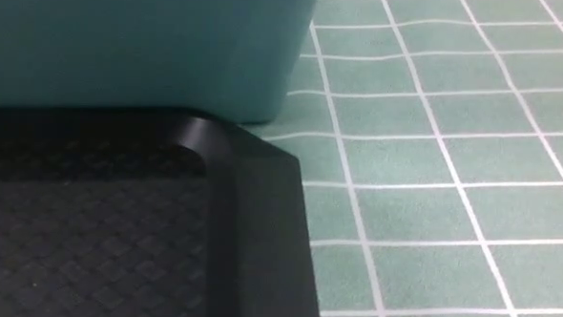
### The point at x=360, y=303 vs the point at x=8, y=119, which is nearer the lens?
the point at x=360, y=303

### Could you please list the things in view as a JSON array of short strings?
["black tray-like object with a textured base", "smooth teal object", "green cloth with white grid lines"]

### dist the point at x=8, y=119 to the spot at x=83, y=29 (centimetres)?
6.2 cm

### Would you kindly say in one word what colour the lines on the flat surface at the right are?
White

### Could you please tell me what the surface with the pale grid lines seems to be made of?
It seems to be made of woven fabric, like a tablecloth.

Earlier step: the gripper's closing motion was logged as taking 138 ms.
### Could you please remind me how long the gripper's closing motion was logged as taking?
138 ms

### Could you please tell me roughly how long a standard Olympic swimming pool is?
A standard Olympic swimming pool is 50 metres long.

